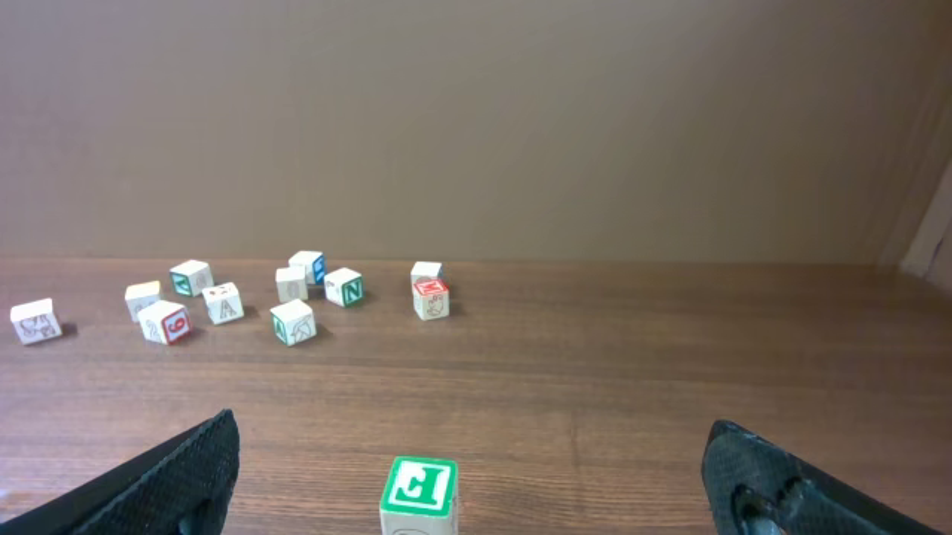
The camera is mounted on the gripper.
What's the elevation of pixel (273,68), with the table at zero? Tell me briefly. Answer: Relative to the table, the height of pixel (273,68) is 23.6 cm.
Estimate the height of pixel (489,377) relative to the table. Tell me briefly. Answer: Pixel (489,377) is 0.0 cm above the table.
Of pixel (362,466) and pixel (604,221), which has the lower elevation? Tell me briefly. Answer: The one that's lower is pixel (362,466).
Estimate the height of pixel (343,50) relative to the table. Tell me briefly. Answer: Measured up from the table, pixel (343,50) is at 25.5 cm.
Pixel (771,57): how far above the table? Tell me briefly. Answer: Measured up from the table, pixel (771,57) is at 25.1 cm.
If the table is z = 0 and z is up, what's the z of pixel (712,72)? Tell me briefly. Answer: Measured up from the table, pixel (712,72) is at 23.5 cm.
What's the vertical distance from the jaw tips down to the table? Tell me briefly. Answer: The fingertips are 19.4 cm off the table.
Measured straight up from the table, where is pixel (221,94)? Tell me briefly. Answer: Measured up from the table, pixel (221,94) is at 20.8 cm.
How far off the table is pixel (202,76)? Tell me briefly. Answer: Pixel (202,76) is 22.8 cm above the table.
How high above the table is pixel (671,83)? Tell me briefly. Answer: Pixel (671,83) is 22.2 cm above the table.
